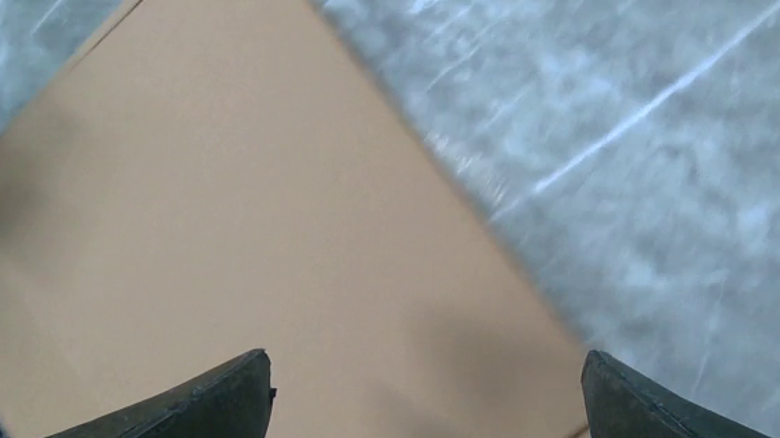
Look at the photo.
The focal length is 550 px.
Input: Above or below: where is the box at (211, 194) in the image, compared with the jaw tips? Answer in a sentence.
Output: In the image, the box at (211, 194) is above the jaw tips.
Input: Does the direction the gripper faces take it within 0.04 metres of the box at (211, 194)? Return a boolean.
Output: false
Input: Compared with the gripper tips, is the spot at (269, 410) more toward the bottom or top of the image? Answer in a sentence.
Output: The spot at (269, 410) is closer to the bottom edge than the gripper tips.
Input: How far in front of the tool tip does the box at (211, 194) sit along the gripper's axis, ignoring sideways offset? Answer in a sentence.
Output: The approach-axis offset between the TCP and the box at (211, 194) is 9.4 centimetres.
